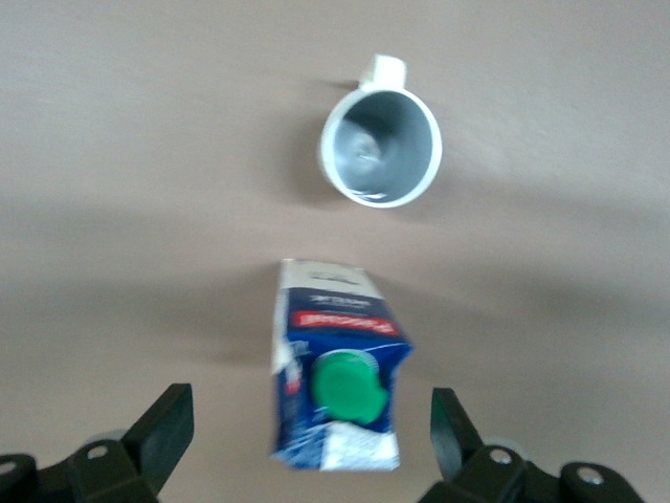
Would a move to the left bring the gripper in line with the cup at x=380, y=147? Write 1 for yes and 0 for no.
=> 0
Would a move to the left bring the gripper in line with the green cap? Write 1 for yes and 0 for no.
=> 0
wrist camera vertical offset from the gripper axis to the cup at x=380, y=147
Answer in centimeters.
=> Up by 14.4 centimeters
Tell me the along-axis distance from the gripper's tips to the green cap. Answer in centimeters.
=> 5.7 centimeters
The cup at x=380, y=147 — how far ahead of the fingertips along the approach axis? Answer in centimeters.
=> 22.8 centimeters
